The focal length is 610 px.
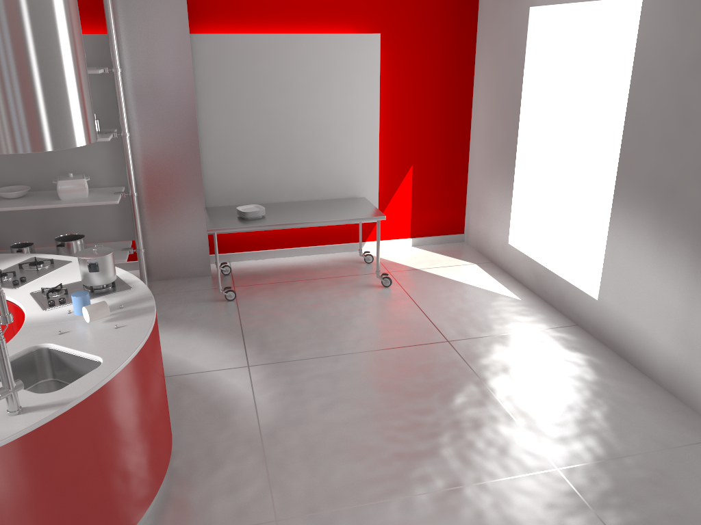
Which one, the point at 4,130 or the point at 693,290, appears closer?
the point at 4,130

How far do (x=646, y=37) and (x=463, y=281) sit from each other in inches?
102

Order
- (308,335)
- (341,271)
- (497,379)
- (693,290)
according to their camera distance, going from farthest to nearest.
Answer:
(341,271) > (308,335) > (497,379) > (693,290)

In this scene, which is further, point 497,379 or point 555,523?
point 497,379

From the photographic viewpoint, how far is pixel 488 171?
6.12 m

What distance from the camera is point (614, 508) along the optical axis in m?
2.96

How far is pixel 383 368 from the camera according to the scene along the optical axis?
422 centimetres

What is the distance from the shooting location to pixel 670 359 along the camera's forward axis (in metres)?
3.88

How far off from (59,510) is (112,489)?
0.26m

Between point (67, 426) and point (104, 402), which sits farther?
point (104, 402)

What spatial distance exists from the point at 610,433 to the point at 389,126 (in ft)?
12.3

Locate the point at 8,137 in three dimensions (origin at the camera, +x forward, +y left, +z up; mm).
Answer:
(2859, 1611, 588)

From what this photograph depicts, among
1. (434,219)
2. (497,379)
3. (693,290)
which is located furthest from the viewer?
(434,219)

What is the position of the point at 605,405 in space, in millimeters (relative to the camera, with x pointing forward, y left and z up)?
(3794, -1594, -892)

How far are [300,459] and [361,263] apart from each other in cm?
310

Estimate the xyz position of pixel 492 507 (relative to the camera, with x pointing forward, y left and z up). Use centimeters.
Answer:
(297, -70, -120)

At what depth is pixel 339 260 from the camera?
628 cm

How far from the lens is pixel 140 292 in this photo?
128 inches

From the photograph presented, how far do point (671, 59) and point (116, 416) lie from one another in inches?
143

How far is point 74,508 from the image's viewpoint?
237 centimetres

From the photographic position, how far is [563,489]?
10.1 ft

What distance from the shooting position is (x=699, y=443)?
11.3ft

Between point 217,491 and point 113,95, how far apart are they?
3.62 metres
